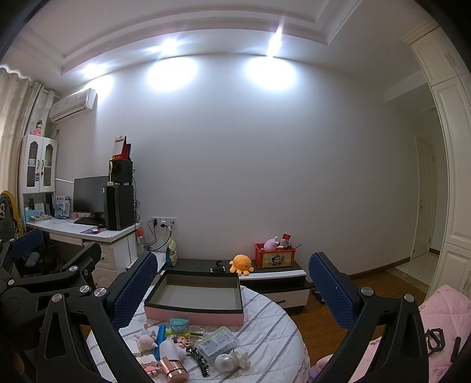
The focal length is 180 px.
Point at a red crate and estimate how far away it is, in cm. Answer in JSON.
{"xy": [283, 257], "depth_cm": 145.2}
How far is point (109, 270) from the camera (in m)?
1.08
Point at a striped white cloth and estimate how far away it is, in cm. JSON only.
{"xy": [272, 339], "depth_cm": 34.9}
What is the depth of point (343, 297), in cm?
7.1
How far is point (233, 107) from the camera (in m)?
1.56
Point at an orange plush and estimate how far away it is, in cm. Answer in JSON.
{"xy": [241, 264], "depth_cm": 135.6}
